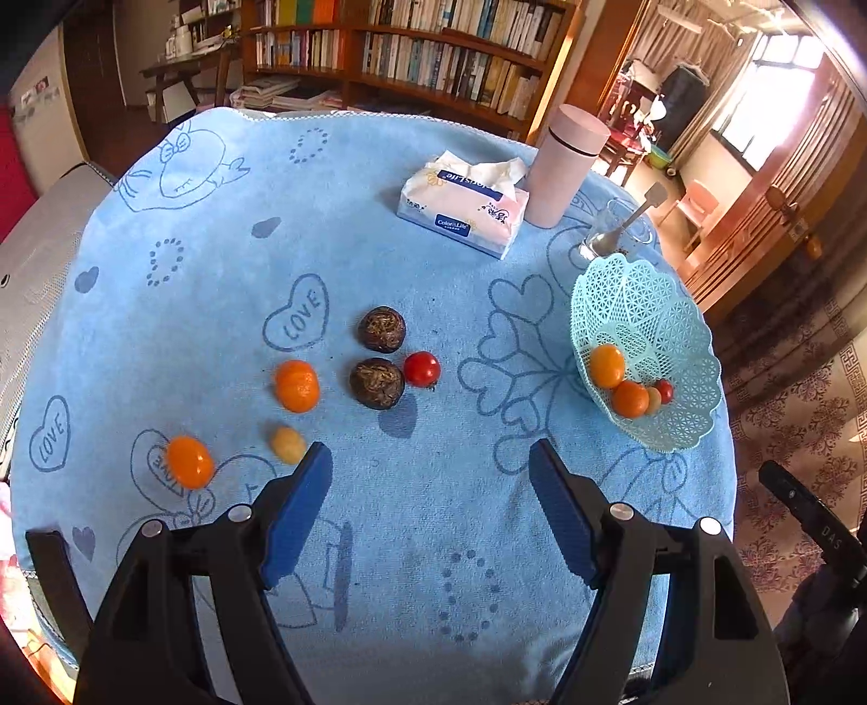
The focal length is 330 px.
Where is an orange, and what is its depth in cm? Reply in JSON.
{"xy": [296, 383], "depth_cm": 22.5}
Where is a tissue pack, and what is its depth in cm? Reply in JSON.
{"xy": [474, 204], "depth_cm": 31.2}
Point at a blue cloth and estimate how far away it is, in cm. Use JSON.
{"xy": [242, 250], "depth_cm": 29.5}
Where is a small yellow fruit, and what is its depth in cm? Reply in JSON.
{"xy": [287, 444], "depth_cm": 21.6}
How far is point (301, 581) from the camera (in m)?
0.189
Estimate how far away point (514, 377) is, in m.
0.292
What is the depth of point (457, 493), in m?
0.241
